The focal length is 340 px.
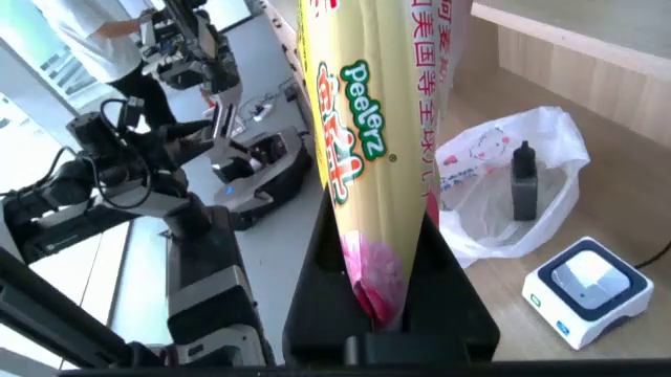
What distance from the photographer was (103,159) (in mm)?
593

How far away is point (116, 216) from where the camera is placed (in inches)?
25.89

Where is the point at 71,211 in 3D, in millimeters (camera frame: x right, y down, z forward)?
(-485, 45, 635)

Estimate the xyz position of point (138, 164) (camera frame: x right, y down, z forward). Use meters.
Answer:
(-0.344, -0.039, 0.609)

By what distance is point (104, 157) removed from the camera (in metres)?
0.592

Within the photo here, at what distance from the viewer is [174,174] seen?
65.4cm

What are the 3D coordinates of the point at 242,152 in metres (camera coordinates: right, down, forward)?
(-0.524, -0.203, 2.013)

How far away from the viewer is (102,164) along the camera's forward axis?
1.948ft

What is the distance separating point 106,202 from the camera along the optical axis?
0.597 meters

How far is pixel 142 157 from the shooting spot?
1.988 ft

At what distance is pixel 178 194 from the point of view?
2.196 ft

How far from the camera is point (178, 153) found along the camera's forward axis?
0.650 m
